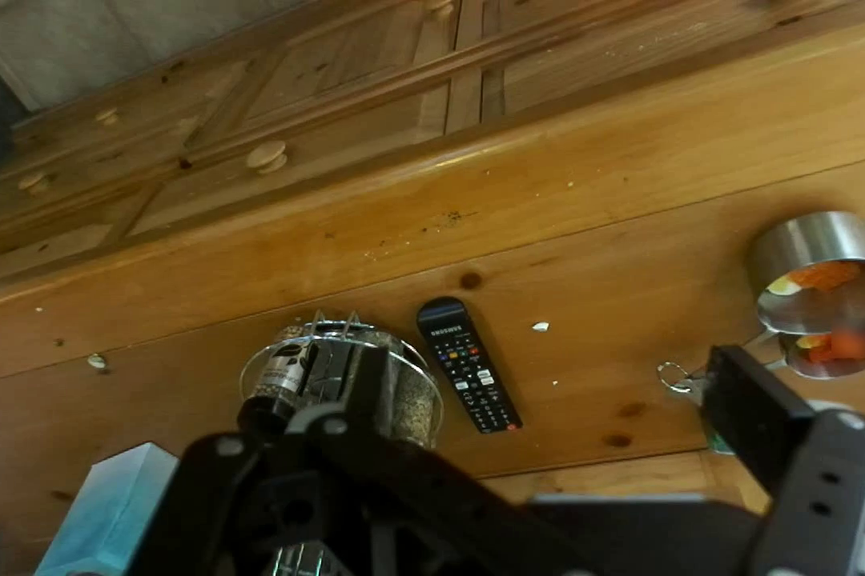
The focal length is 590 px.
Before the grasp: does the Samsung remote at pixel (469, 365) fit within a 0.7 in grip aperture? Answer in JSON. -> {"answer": false}
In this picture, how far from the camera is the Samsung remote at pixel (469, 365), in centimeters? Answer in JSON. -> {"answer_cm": 49.4}
